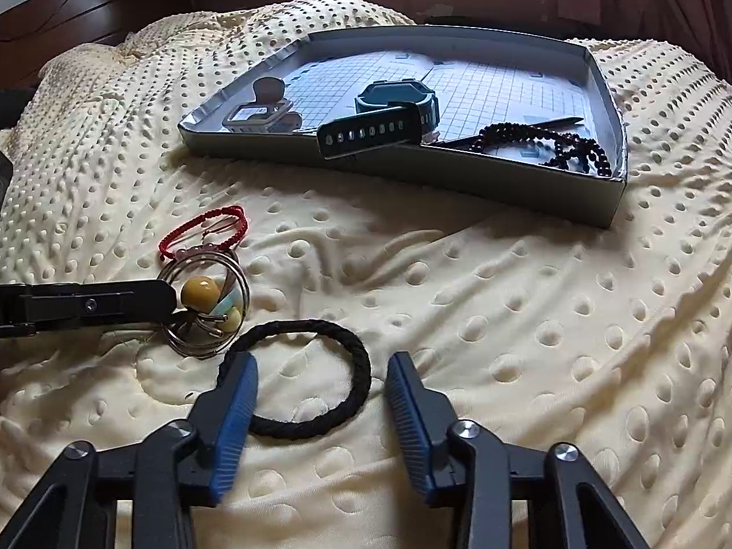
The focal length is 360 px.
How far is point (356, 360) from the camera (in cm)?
12.3
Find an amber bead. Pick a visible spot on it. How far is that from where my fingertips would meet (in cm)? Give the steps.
Where the fingertips would meet: pixel (320, 369), depth ≈ 12.9 cm
Amber bead: pixel (200, 292), depth ≈ 14.8 cm
Ahead = object depth - fingertip depth = 14.8 - 12.9 = 1.9 cm
Right of the fingertips ≈ -5.2 cm
Down from the fingertips ≈ -2.8 cm
Total distance = sqrt(ahead^2 + right^2 + down^2) = sqrt(1.9^2 + (-5.2)^2 + (-2.8)^2) = 6.2 cm
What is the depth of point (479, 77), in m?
0.272
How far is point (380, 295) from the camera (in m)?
0.150
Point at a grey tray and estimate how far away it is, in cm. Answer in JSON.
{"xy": [459, 172], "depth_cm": 17.2}
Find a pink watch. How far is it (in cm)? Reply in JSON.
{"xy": [258, 117], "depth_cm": 25.7}
